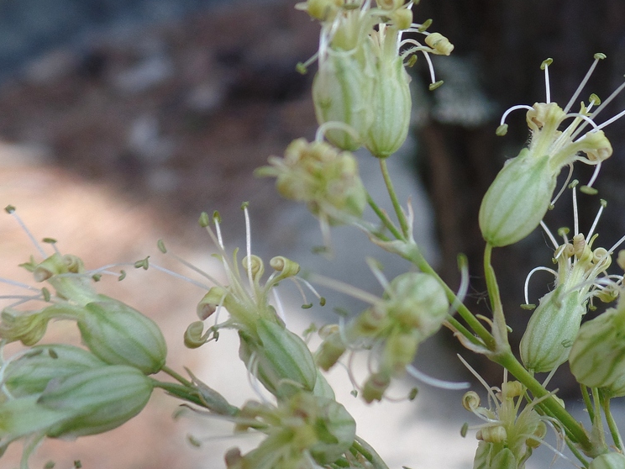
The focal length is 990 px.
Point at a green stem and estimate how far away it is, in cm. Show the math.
Location: (547, 403)
Opposite edges: (500, 353), (596, 454)
Size in pixels = √((596 - 500)² + (454 - 353)²) = 139 px
Actual size ≈ 1.1 cm
Distance = focal length · actual size / size in pixels = 990 · 1.1 / 139 = 7.8 cm
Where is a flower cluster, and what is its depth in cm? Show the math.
Location: (546, 160)
Opposite edges: (485, 239), (602, 55)
Size in pixels = √((602 - 485)² + (239 - 55)²) = 218 px
Actual size ≈ 1.8 cm
Distance = focal length · actual size / size in pixels = 990 · 1.8 / 218 = 8.2 cm
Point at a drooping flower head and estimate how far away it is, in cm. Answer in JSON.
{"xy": [369, 54], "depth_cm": 7.8}
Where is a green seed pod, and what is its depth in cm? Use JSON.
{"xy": [96, 400], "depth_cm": 7.6}
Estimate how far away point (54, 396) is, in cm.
7.6
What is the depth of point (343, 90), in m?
0.073
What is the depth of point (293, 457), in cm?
6.8
